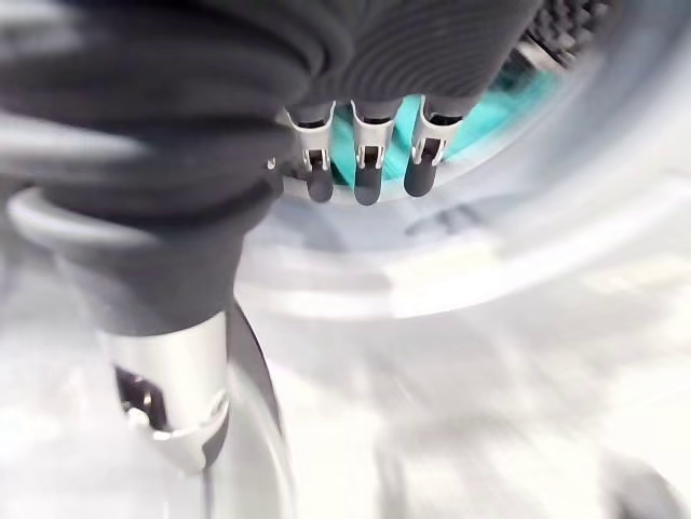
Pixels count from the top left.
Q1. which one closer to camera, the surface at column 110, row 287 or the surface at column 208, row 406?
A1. surface at column 110, row 287

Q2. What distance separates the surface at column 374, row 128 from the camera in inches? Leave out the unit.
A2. 5.7

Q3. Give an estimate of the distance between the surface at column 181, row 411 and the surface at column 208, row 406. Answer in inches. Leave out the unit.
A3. 0.3

